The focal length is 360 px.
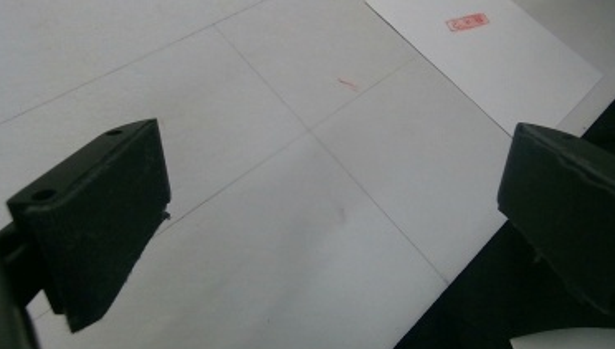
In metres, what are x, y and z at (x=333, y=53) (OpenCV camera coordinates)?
(0.016, -0.076, 0.225)

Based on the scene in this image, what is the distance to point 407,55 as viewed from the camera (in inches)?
9.23

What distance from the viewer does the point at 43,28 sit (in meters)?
0.20

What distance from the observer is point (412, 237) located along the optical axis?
7.27 inches

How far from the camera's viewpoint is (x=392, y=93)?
22.0cm

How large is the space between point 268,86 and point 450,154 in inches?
4.45

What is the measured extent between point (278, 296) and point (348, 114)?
107 mm

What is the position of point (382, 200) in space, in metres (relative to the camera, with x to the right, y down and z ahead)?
(0.040, 0.014, 0.190)

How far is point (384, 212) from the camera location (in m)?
0.19

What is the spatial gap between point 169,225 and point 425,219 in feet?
0.42

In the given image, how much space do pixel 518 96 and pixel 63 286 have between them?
0.856 feet

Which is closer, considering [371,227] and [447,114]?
[371,227]

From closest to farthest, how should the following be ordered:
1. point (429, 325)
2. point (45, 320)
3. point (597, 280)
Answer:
point (597, 280)
point (45, 320)
point (429, 325)

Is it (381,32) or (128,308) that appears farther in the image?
(381,32)

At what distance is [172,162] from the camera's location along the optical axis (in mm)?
179

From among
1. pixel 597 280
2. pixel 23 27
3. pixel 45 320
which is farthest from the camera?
pixel 23 27

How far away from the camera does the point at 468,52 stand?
0.801ft

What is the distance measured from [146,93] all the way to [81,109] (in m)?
0.03

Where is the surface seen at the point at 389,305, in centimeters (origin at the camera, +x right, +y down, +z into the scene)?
(3.9, 6.1, 16.9)

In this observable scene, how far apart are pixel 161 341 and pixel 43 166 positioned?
99 millimetres

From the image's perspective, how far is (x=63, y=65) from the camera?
192 millimetres

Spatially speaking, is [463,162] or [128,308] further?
[463,162]

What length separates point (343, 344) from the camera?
0.16m
